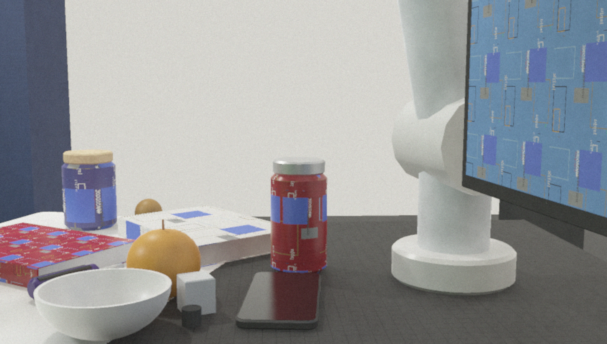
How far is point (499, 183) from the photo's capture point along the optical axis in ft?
1.674

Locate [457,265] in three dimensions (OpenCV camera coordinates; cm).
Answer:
(15.0, 9.1, 64.2)

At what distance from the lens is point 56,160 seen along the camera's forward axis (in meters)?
2.126

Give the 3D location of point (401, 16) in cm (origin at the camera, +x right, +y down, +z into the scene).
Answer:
(9.8, -15.6, 66.3)

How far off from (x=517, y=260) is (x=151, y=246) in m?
0.430

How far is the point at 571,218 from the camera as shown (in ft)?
1.377

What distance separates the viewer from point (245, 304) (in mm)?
594

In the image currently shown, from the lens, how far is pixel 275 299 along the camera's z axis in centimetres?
60.8

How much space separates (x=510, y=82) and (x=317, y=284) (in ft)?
0.919

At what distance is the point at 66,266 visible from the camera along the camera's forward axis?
2.265 ft

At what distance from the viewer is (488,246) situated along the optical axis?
0.684 meters

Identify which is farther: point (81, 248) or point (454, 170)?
point (81, 248)

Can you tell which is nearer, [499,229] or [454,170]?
[454,170]

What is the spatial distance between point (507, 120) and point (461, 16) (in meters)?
0.175

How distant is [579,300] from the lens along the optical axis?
2.079ft

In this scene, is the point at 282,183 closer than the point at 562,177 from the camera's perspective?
No

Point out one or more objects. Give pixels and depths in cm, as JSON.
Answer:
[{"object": "block", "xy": [197, 291], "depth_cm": 58.4}, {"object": "cap", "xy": [191, 316], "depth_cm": 55.8}, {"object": "jar", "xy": [89, 190], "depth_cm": 91.6}, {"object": "book", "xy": [207, 231], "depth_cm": 81.3}]

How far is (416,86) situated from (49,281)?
0.391m
